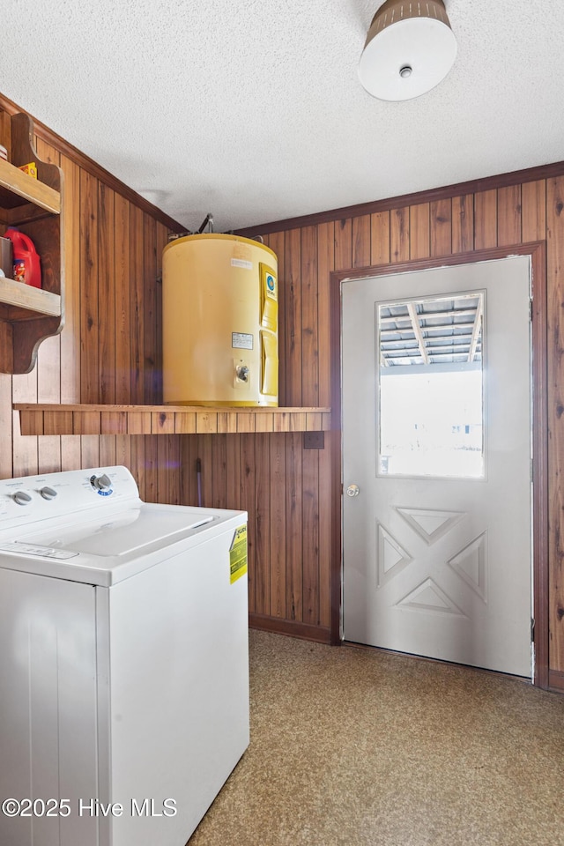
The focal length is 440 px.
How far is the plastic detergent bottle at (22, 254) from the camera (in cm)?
144.2
